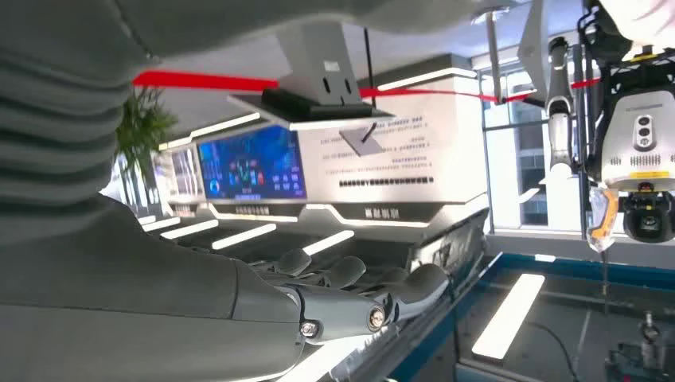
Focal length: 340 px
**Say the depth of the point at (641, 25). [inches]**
18.9 inches

